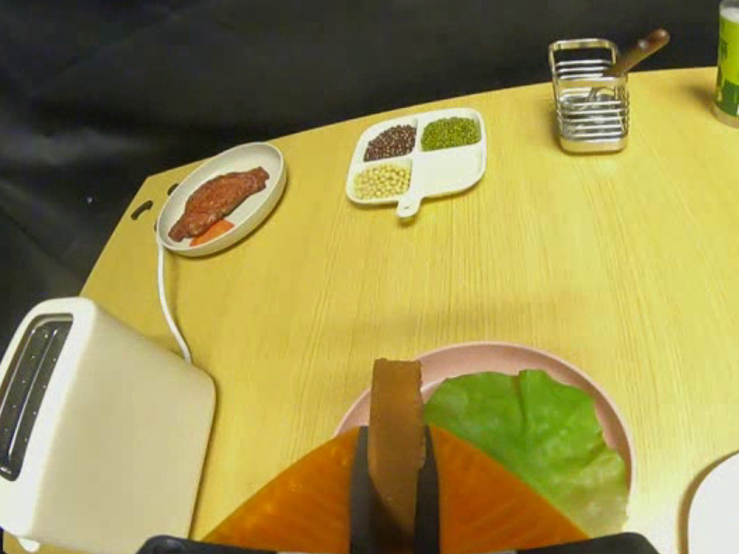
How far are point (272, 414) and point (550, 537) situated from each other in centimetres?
31.1

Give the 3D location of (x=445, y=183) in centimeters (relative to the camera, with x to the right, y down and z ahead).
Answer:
(7.5, -10.7, 44.4)

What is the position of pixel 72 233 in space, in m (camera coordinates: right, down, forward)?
(-0.663, -0.099, 0.864)

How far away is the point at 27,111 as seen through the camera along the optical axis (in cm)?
63.6

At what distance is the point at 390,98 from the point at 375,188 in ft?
0.78

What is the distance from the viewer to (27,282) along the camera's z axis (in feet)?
2.52

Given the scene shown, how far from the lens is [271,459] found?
33.2 cm

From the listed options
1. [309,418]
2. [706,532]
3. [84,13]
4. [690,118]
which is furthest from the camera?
[84,13]

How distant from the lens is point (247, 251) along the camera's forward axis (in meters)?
0.51

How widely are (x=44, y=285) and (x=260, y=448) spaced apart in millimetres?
778

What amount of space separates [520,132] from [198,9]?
473mm

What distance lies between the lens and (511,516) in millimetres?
90

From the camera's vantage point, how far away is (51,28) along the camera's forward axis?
494 millimetres

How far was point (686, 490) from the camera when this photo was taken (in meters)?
0.21

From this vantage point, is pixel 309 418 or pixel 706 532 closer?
pixel 706 532

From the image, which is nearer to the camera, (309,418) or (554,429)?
(554,429)

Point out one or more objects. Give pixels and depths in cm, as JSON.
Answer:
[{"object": "wooden table", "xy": [700, 264], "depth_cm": 29.4}, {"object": "metal utensil rack", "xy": [589, 97], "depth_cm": 36.5}, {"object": "pink plate", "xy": [476, 359], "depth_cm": 30.4}, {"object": "green lettuce leaf", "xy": [537, 428], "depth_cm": 25.2}, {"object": "white toaster", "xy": [90, 428], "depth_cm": 24.0}]

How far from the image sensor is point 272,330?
16.54 inches
